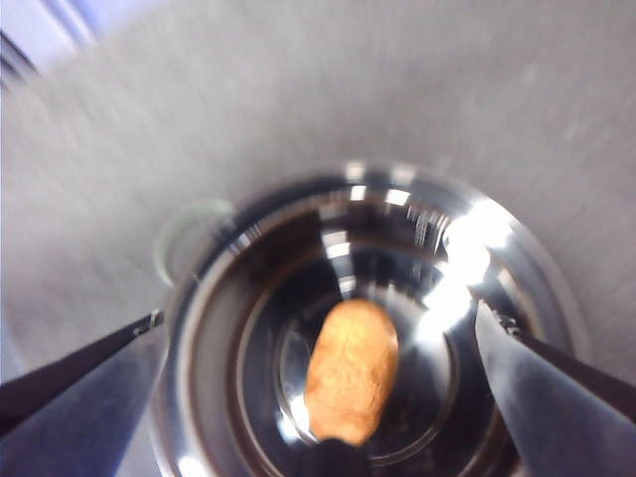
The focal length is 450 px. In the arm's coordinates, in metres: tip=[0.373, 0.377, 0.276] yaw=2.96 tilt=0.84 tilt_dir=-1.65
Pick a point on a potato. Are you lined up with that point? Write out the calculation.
Potato: pixel (354, 358)
Spot straight below the gripper: (348, 392)
Offset right in the image ~ 0.004 m
Offset up in the image ~ 0.020 m
Image right, in the arm's axes = (cos(yaw), sin(yaw)) = (cos(2.96), sin(2.96)) = (-0.984, 0.181)
Image up, in the arm's axes = (-sin(yaw), cos(yaw)) = (-0.181, -0.984)
Move = offset right * image right + offset up * image up = 0.004 * (-0.984, 0.181) + 0.020 * (-0.181, -0.984) = (-0.008, -0.019) m
Target = tip + move = (0.373, 0.377) + (-0.008, -0.019) = (0.365, 0.358) m
Length of the move = sqrt((-0.008)**2 + (-0.019)**2) = 0.021 m
Lined up (within 0.02 m)? 0.021 >= 0.02, so no
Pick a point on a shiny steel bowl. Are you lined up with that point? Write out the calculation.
Shiny steel bowl: pixel (407, 240)
Spot straight below the gripper: (348, 392)
Offset right in the image ~ 0.044 m
Offset up in the image ~ 0.107 m
Image right, in the arm's axes = (cos(yaw), sin(yaw)) = (cos(2.96), sin(2.96)) = (-0.984, 0.181)
Image up, in the arm's axes = (-sin(yaw), cos(yaw)) = (-0.181, -0.984)
Move = offset right * image right + offset up * image up = 0.044 * (-0.984, 0.181) + 0.107 * (-0.181, -0.984) = (-0.063, -0.097) m
Target = tip + move = (0.373, 0.377) + (-0.063, -0.097) = (0.310, 0.280) m
Length of the move = sqrt((-0.063)**2 + (-0.097)**2) = 0.116 m
Lined up (within 0.02 m)? 0.116 >= 0.02, so no
